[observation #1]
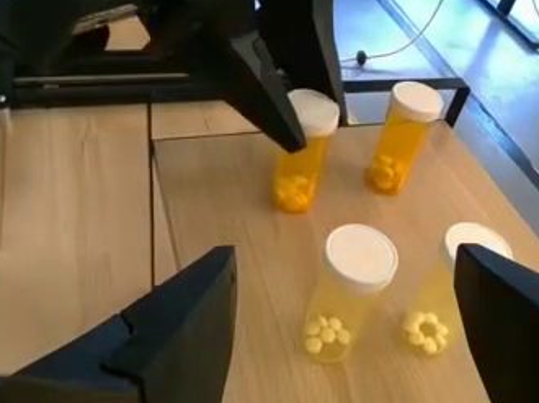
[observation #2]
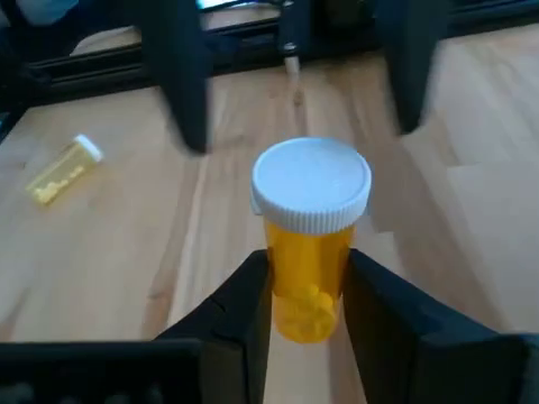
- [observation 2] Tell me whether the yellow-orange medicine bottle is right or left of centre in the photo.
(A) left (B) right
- A
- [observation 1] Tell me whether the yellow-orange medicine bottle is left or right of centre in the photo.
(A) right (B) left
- A
